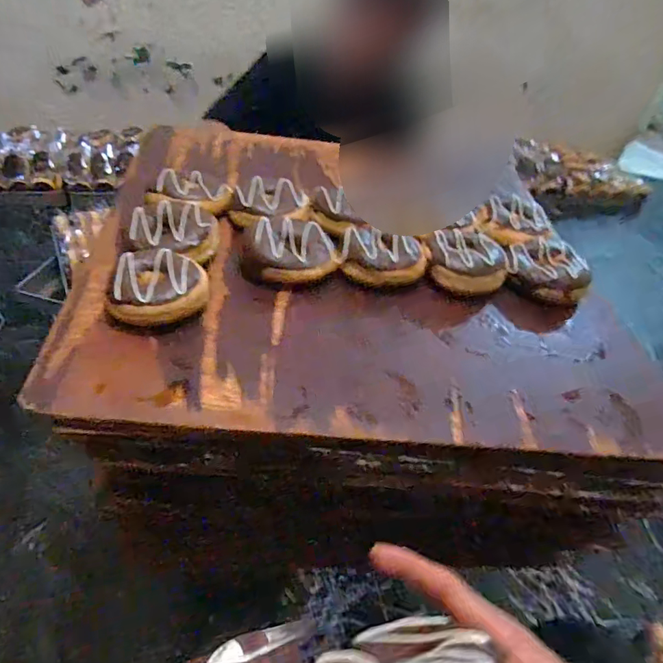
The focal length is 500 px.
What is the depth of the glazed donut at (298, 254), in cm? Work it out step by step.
Opposite edges: (243, 250), (337, 250)
Real size: about 10.3 cm
Apparent size = 337 - 243 = 94 px
Distance from the camera = focal length * real size / apparent size = 500 * 10.3 / 94 = 54.8 cm
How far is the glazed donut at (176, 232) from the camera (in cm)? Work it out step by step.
Opposite edges: (122, 229), (217, 246)
Real size: about 10.4 cm
Apparent size = sqrt((217 - 122)^2 + (246 - 229)^2) = 97 px
Distance from the camera = focal length * real size / apparent size = 500 * 10.4 / 97 = 53.6 cm
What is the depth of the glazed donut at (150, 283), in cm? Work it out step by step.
Opposite edges: (106, 293), (209, 293)
Real size: about 9.9 cm
Apparent size = 209 - 106 = 103 px
Distance from the camera = focal length * real size / apparent size = 500 * 9.9 / 103 = 48.1 cm
